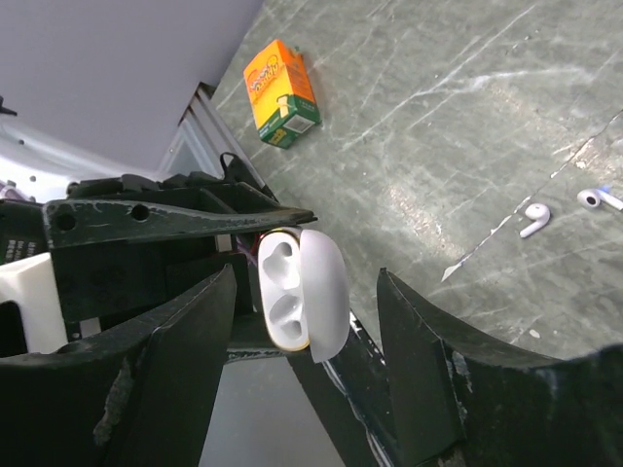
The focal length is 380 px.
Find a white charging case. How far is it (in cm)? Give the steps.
Position in the image: (302, 268)
Opposite edges: (262, 299), (348, 290)
Size in the image = √((348 − 262)² + (299 − 290)²) = 86 px
Real size ≈ 3.6 cm
Depth = focal length × real size / size in the image = 380 × 3.6 / 86 = 15.9 cm
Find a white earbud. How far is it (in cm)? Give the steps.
Position in the image: (537, 211)
Opposite edges: (533, 233), (540, 204)
Size in the image = √((540 − 533)² + (233 − 204)²) = 30 px
Real size ≈ 2.5 cm
Depth = focal length × real size / size in the image = 380 × 2.5 / 30 = 31.7 cm
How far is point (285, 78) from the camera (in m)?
0.476
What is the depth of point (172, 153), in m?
0.737
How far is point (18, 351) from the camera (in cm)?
17.5
